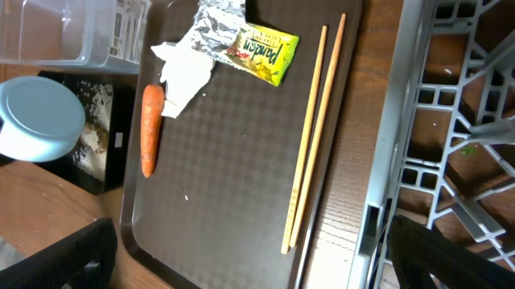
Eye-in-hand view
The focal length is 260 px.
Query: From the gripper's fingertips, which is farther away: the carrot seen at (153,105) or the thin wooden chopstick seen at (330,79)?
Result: the carrot
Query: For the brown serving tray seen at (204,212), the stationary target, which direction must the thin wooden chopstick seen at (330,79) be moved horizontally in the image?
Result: left
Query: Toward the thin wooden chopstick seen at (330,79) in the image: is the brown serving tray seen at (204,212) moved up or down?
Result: up
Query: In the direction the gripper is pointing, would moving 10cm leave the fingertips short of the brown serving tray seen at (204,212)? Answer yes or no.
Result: yes
